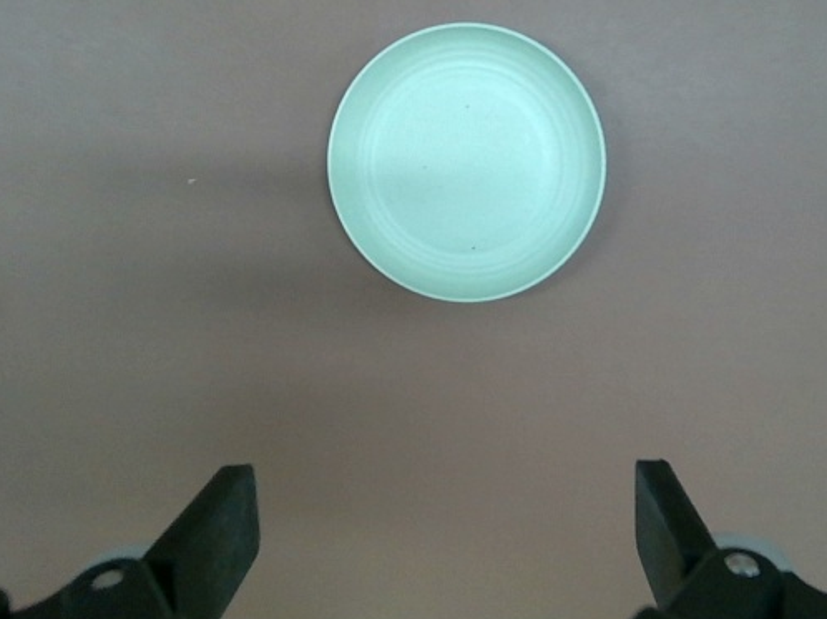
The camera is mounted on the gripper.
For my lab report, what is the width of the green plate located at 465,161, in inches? 9.0 in
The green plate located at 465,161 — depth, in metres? 0.541 m
